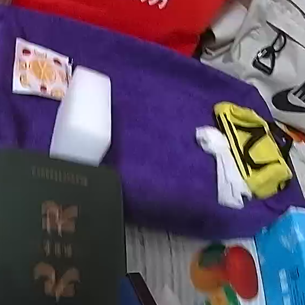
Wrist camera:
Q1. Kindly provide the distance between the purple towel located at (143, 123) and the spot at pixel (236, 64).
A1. 19.0 cm

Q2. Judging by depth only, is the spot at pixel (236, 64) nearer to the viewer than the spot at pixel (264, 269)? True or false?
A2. false

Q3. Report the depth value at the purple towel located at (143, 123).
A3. 33.0 cm

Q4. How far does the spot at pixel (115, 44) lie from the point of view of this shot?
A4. 35.5 cm

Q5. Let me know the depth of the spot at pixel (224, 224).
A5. 27.2 cm

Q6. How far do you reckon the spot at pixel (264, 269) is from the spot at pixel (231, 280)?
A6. 4.2 cm

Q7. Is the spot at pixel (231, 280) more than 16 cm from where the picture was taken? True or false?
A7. true

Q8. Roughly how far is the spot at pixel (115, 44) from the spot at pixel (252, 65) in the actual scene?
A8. 19.3 cm

